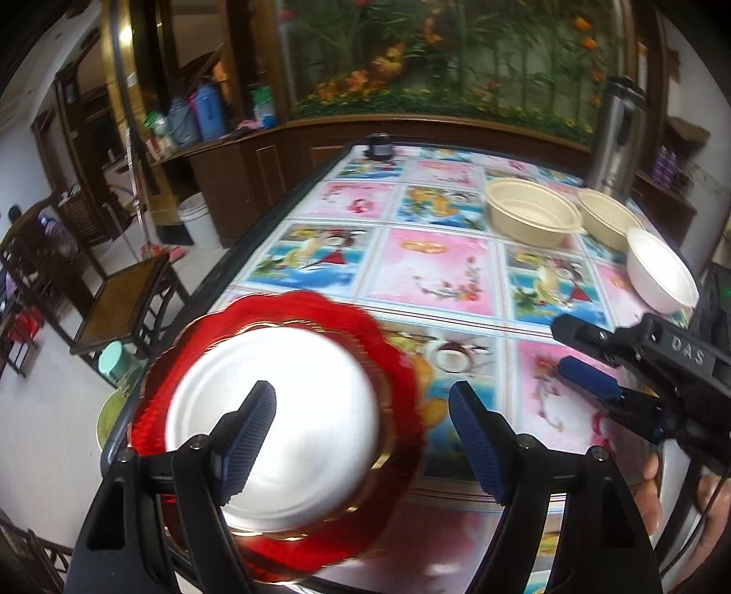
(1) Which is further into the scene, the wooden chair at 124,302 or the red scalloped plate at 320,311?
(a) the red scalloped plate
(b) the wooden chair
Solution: b
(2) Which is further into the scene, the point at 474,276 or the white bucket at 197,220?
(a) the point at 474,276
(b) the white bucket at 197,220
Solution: b
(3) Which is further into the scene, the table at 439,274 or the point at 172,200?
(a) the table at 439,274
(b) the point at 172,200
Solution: b
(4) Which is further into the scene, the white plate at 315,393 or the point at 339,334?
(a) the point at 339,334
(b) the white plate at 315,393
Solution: a
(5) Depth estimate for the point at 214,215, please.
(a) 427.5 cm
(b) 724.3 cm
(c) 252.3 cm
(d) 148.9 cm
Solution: d
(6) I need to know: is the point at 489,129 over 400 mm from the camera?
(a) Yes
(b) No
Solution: a
